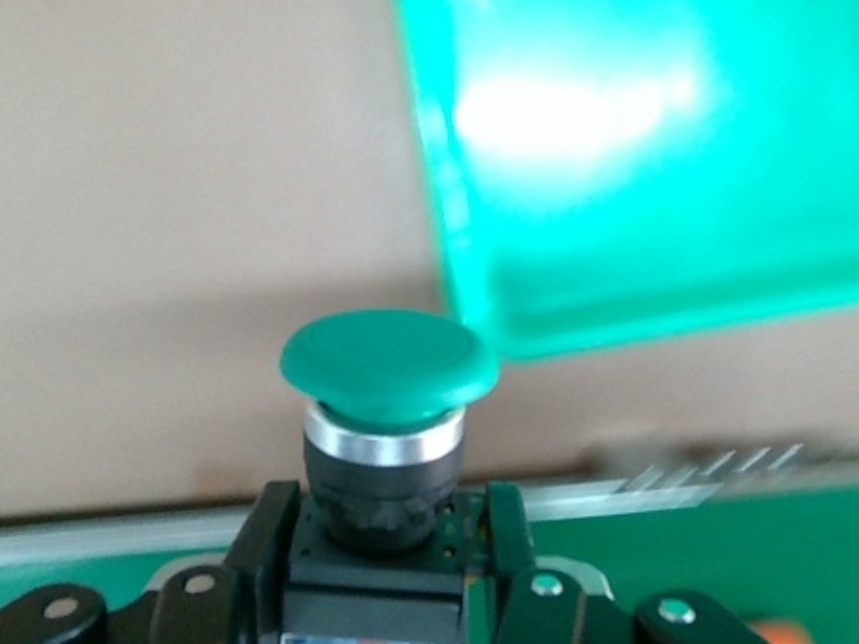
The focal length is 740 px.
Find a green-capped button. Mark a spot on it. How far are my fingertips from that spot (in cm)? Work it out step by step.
Where the fingertips would meet: at (396, 528), depth ≈ 16.4 cm
Green-capped button: at (387, 370), depth ≈ 13.0 cm
Ahead = object depth − fingertip depth = 13.0 − 16.4 = -3.4 cm
Right of the fingertips ≈ 0.1 cm
Down from the fingertips ≈ -4.0 cm
Straight-line distance = √(ahead² + right² + down²) = √((-3.4)² + 0.1² + (-4.0)²) = 5.3 cm
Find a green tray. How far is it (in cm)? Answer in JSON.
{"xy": [692, 33], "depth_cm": 35.2}
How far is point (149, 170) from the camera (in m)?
0.36
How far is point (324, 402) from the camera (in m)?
0.13
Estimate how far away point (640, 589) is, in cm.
30.3
